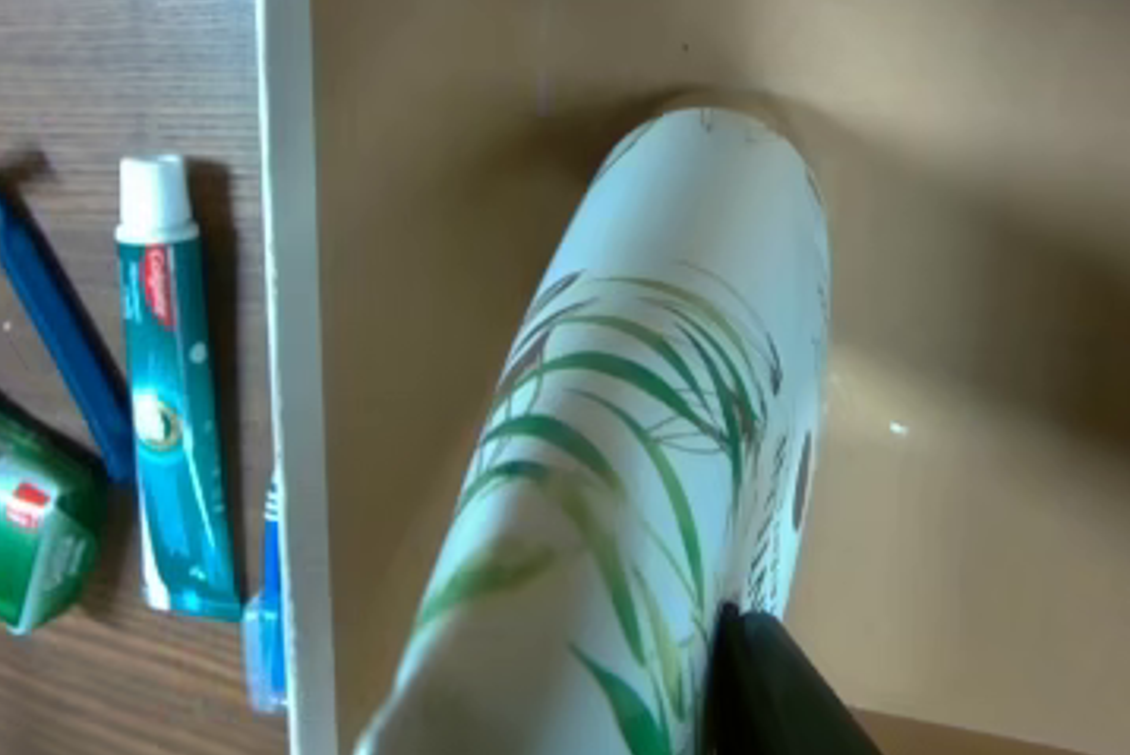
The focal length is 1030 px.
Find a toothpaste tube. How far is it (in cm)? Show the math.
Position in the image: (190, 563)
Edges: (130, 395), (211, 386)
Span in pixels = √((211 − 130)² + (395 − 386)²) = 81 px
True span ≈ 2.3 cm
Depth = focal length × true span / span in pixels = 1030 × 2.3 / 81 = 29.2 cm
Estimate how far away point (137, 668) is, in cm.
34.1
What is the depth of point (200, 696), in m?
0.334
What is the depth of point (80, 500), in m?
0.318
